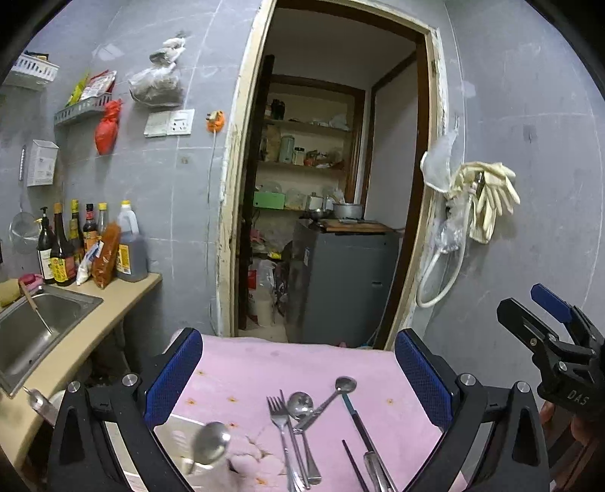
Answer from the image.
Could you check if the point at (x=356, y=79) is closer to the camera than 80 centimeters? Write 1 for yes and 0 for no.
0

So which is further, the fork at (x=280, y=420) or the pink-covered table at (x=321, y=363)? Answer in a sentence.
Of the fork at (x=280, y=420) and the pink-covered table at (x=321, y=363), the more distant from the viewpoint is the pink-covered table.

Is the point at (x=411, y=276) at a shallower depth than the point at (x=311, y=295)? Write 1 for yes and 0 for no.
1

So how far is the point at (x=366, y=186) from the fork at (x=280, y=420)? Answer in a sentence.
As the crow flies, the point at (x=366, y=186) to the fork at (x=280, y=420) is 176.0 centimeters.

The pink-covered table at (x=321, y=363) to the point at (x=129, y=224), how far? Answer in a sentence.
The estimated distance from the point at (x=129, y=224) to the pink-covered table at (x=321, y=363) is 65.0 centimeters.

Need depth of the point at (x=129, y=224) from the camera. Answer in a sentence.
Measured from the camera, the point at (x=129, y=224) is 55.6 centimeters away.

